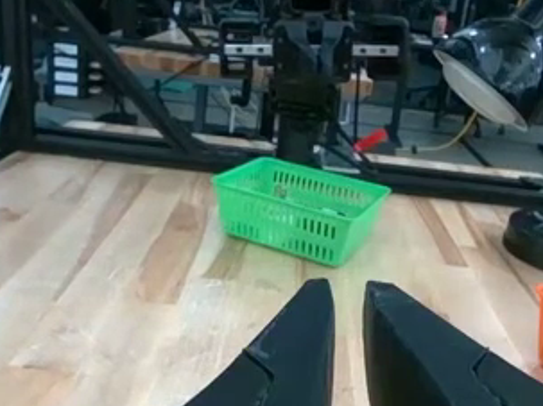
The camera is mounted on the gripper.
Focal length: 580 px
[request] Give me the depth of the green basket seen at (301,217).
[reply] 52.3 cm
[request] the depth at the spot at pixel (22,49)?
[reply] 73.1 cm
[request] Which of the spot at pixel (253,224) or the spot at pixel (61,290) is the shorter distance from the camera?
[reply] the spot at pixel (61,290)
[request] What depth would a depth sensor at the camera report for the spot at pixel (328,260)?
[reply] 53.1 cm
